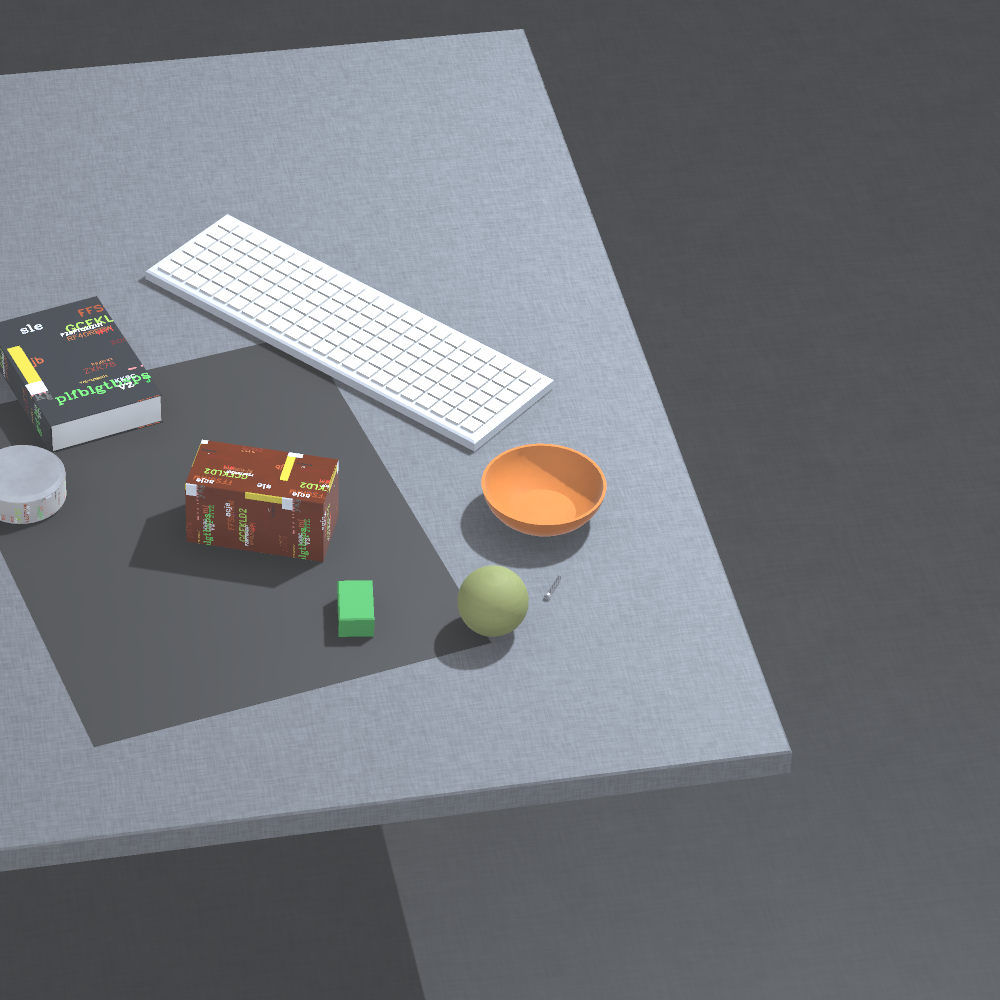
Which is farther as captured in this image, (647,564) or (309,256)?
(309,256)

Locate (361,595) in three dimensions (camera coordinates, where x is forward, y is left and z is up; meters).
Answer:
(3.581, 0.130, -0.090)

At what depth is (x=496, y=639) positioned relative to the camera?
3.576 m

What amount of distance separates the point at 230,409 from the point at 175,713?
438 mm

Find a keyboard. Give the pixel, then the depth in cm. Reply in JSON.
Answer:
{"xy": [351, 331], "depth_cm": 389.2}

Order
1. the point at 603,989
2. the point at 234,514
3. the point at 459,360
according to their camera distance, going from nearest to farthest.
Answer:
the point at 234,514 < the point at 459,360 < the point at 603,989

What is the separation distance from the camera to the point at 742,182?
5319mm

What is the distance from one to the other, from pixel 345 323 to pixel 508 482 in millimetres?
295

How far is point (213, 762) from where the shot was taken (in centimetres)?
344.1

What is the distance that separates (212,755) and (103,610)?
0.221m

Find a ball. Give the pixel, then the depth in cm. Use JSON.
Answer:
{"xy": [493, 601], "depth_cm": 353.3}

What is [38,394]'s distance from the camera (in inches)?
148.44

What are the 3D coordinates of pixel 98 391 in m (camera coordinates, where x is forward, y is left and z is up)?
(3.777, 0.397, 0.107)

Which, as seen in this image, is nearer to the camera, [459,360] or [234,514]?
[234,514]

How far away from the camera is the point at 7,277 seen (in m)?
3.969

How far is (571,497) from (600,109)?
1805 mm

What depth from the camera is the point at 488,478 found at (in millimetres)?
3703

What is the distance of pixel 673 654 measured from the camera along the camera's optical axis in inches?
140.49

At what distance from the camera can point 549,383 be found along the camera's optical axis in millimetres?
3847
